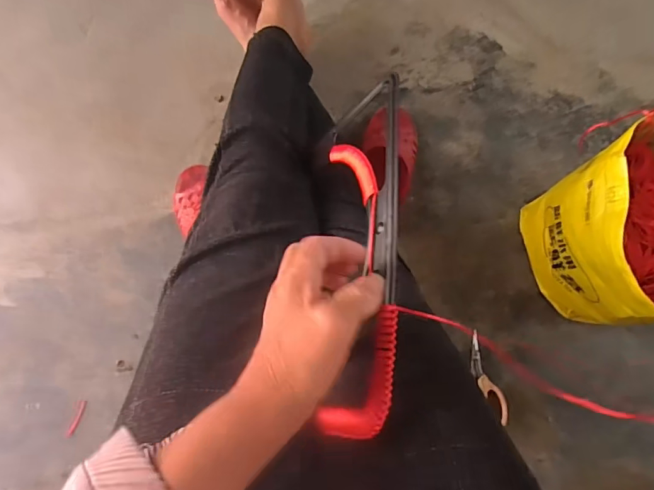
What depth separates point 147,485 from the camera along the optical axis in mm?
239

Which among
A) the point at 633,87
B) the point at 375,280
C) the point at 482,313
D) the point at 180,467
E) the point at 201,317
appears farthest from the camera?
the point at 633,87

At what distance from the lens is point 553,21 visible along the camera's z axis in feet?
2.745

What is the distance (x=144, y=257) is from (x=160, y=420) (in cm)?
51.0

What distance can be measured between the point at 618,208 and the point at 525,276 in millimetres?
236

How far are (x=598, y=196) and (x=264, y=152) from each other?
0.404m

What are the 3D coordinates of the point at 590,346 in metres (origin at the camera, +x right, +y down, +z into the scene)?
(0.415, 0.160, 0.713)

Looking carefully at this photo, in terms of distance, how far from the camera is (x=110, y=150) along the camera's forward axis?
822mm

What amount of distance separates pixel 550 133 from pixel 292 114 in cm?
48.8

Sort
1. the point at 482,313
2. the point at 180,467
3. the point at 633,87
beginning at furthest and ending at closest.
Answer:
the point at 633,87 > the point at 482,313 > the point at 180,467

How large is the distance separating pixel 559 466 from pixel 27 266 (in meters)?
0.908

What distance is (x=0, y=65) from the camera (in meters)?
0.862

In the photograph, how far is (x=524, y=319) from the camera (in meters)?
0.731

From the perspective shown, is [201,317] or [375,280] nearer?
[375,280]

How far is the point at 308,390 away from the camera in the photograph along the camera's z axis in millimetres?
270

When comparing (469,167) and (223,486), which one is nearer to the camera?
(223,486)

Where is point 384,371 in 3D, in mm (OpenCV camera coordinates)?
(41, 91, 324)

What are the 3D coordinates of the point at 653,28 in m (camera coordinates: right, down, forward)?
(0.597, -0.397, 0.825)

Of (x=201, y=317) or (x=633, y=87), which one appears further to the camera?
(x=633, y=87)

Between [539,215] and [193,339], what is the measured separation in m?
0.566

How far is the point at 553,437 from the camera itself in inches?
26.16

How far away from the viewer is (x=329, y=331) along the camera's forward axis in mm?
265

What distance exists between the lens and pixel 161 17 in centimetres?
86.6
